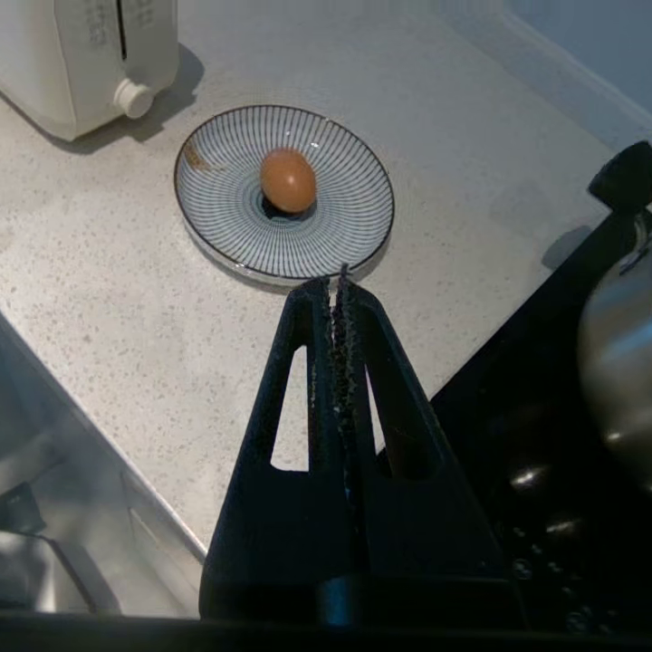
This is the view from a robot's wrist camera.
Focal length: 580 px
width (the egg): 4.3 cm
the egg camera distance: 45.7 cm
